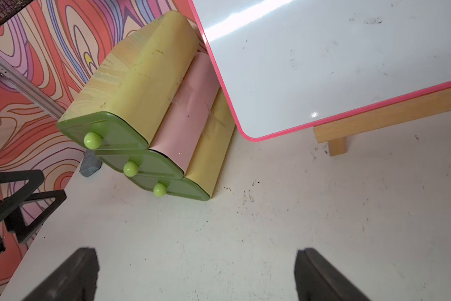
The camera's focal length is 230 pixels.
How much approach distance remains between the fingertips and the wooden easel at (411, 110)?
16.9 cm more.
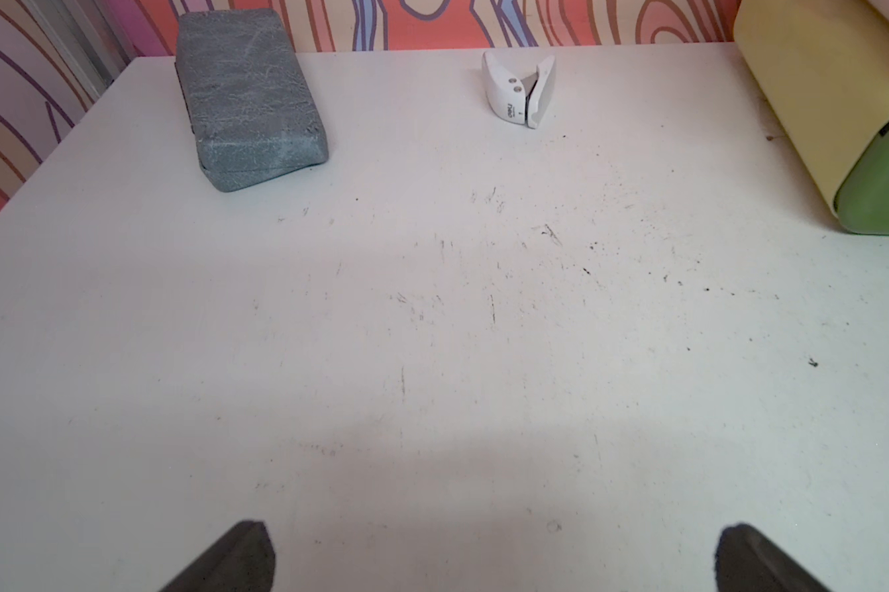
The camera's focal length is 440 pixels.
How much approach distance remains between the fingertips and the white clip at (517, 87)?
25.4 cm more.
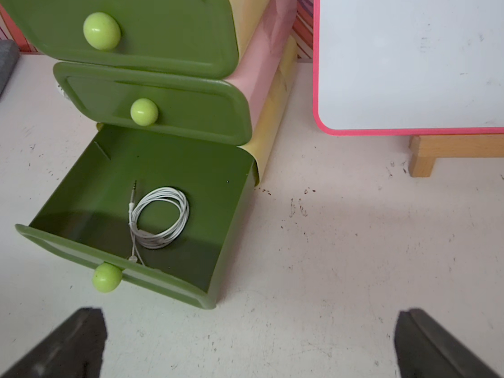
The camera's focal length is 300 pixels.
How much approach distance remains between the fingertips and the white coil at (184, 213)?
20.6 cm more.
